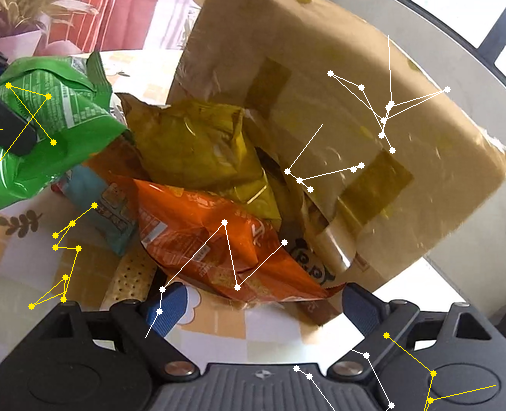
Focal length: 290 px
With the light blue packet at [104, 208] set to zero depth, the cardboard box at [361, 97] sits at -4.3 cm.
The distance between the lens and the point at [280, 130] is 21.0 cm.
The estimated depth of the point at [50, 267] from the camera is 18.6 cm.
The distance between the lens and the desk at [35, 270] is 17.8 cm.
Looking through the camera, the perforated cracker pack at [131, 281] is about 19.4 cm away.
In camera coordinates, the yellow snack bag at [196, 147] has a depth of 17.8 cm.
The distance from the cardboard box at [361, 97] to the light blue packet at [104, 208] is 20.3 cm.
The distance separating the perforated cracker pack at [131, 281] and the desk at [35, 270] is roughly 8.8 cm.
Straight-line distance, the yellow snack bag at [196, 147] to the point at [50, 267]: 15.5 cm.
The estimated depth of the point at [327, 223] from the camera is 20.7 cm.
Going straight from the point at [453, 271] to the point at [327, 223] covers 159.4 cm.
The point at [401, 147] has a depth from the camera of 15.7 cm.
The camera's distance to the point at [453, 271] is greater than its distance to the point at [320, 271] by 108.1 cm.
